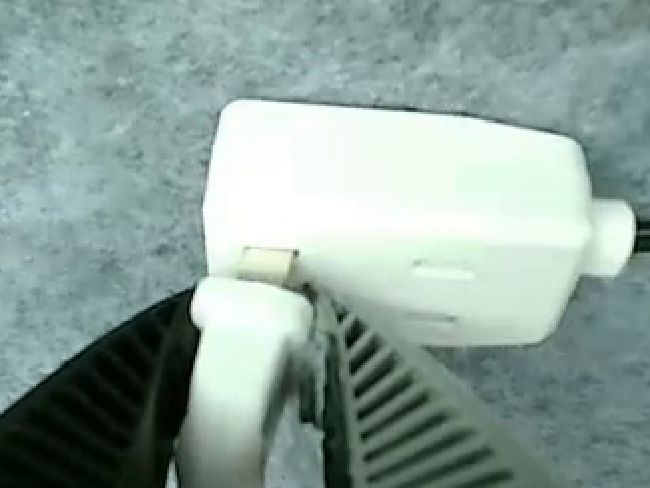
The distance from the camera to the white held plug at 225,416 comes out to 11.5cm.
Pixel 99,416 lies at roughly 10.2cm from the camera.
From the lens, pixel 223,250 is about 12.3cm away.
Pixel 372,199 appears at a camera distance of 11.7cm.
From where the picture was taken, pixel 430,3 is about 10.8cm away.
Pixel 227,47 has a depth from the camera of 11.4cm.
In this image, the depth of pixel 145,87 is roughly 11.9cm.
